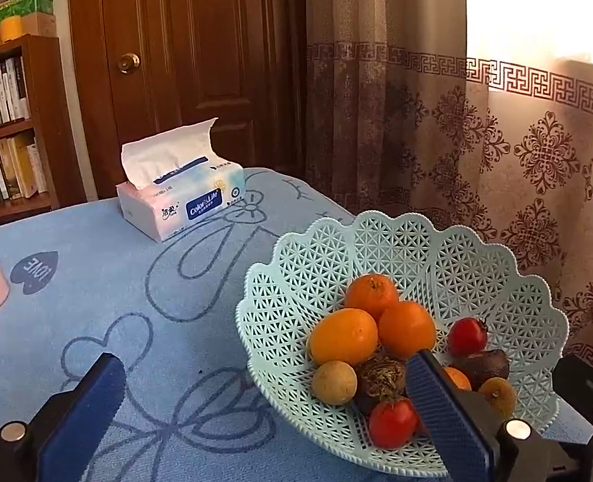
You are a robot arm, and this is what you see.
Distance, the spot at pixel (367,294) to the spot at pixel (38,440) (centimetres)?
22.0 cm

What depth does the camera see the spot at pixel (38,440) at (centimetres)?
5.1 cm

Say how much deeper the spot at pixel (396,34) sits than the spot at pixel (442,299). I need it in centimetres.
48.1 cm

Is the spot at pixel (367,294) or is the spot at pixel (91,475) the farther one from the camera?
the spot at pixel (367,294)

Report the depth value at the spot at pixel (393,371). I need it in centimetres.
19.7 cm

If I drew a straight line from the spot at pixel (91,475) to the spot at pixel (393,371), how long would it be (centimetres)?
18.8 cm

